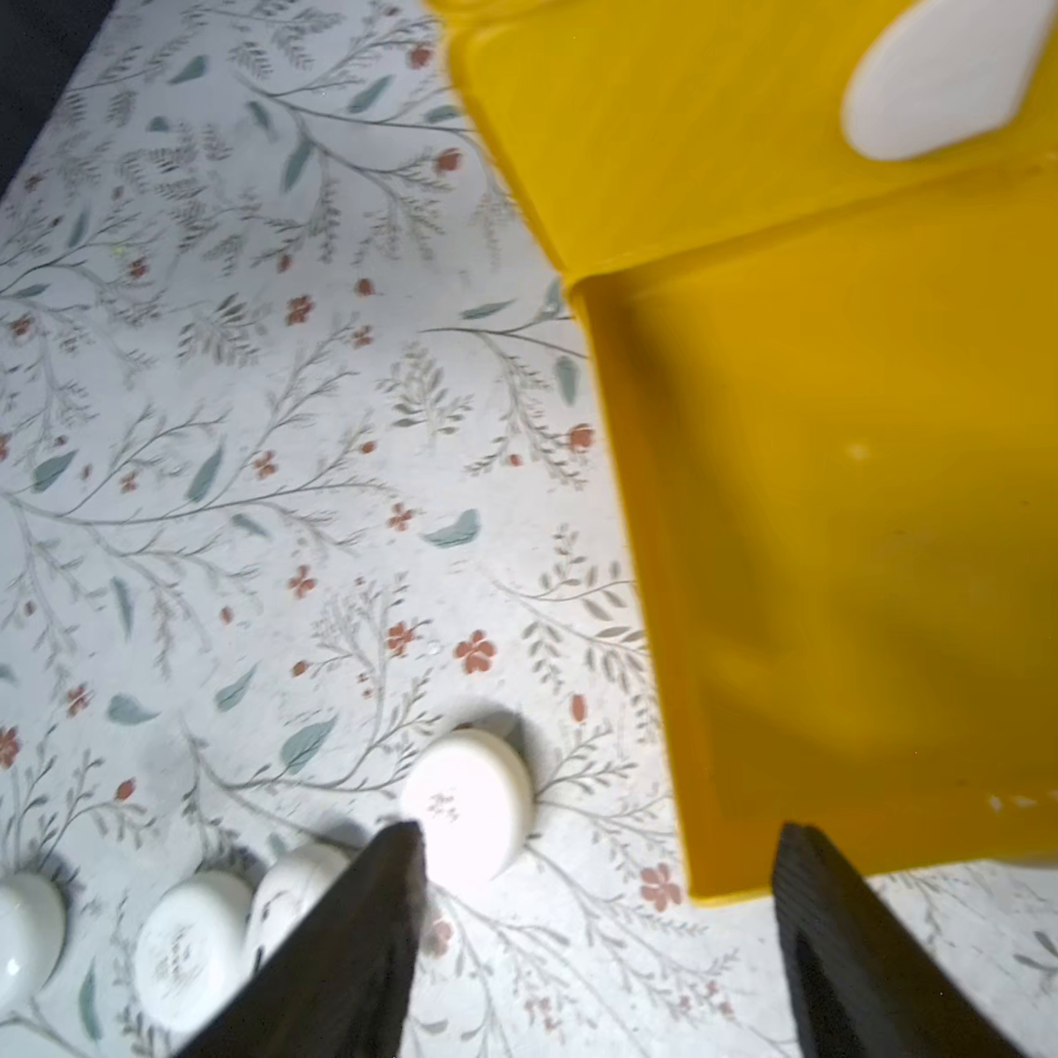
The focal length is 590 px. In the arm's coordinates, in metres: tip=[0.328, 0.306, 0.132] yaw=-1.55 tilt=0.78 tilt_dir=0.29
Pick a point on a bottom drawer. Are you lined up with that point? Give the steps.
Bottom drawer: pixel (974, 549)
Where the gripper would land if lowered straight down: (670, 798)
Gap right in the image ≈ 0.097 m
Gap up in the image ≈ 0.070 m
Image right, in the arm's axes = (cos(yaw), sin(yaw)) = (cos(-1.55), sin(-1.55)) = (0.021, -1.000)
Image up, in the arm's axes = (-sin(yaw), cos(yaw)) = (1.000, 0.021)
Move = gap right * image right + gap up * image up = 0.097 * (0.021, -1.000) + 0.070 * (1.000, 0.021) = (0.072, -0.096) m
Goal = tip + move = (0.328, 0.306) + (0.072, -0.096) = (0.400, 0.210) m
Distance to move = sqrt(0.072^2 + (-0.096)^2) = 0.120 m
Lined up (within 0.02 m)? 0.120 >= 0.02, so no
